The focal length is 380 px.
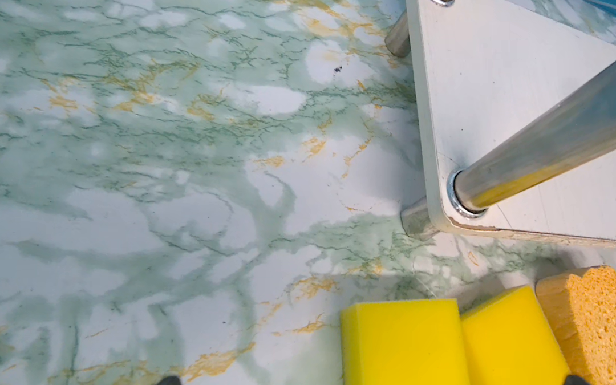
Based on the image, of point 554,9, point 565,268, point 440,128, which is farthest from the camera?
point 554,9

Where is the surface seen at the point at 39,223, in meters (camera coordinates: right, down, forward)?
(-0.133, 0.014, 0.221)

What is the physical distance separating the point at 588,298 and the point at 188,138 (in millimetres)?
307

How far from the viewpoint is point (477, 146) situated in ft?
0.777

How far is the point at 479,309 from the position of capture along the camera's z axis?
0.813 ft

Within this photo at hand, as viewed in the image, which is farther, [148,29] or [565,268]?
[565,268]

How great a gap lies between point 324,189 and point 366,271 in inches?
2.37

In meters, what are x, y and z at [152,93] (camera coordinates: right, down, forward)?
(-0.096, -0.060, 0.260)

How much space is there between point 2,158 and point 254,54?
6.16 inches

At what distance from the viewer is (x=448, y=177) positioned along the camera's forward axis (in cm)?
22.2

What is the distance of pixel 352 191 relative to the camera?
0.276m

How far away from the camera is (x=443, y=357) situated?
0.225 m

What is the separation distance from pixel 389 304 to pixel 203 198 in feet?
0.420

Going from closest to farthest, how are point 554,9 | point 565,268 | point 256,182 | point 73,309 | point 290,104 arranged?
point 73,309, point 256,182, point 290,104, point 565,268, point 554,9

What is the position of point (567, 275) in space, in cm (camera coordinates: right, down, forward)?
(20.1, 6.1, 27.1)

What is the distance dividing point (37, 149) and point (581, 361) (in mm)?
365

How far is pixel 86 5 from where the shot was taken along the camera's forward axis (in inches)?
10.55

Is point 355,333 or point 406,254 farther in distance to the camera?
point 406,254

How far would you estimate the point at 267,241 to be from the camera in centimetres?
24.8

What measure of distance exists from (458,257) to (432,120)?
110 millimetres

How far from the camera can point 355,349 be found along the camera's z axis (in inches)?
8.52

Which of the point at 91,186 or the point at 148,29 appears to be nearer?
the point at 91,186

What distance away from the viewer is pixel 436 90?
9.54 inches
